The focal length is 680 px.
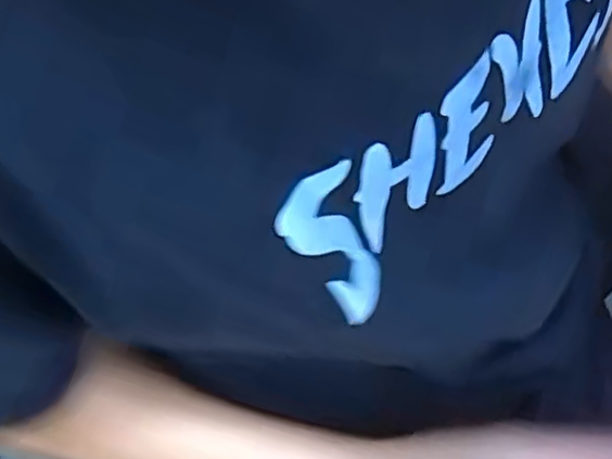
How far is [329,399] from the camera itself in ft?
0.950

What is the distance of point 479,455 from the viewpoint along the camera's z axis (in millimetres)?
255

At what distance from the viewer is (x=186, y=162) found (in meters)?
0.168

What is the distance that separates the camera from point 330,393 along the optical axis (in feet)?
0.951

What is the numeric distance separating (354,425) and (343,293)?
0.097m

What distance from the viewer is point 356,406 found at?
0.947ft

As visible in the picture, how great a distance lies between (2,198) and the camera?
0.503 feet

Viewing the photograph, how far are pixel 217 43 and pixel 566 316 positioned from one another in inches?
10.62

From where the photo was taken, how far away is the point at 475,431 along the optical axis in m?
0.263

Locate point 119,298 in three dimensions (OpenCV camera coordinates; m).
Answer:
(-0.050, 0.019, 0.192)

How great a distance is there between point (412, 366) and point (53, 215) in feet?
0.555

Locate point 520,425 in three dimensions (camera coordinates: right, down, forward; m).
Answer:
(0.086, 0.079, 0.263)

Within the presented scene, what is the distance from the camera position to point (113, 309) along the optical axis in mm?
199

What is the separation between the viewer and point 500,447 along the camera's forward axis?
25.6 centimetres

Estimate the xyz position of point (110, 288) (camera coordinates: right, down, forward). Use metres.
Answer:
(-0.051, 0.016, 0.186)
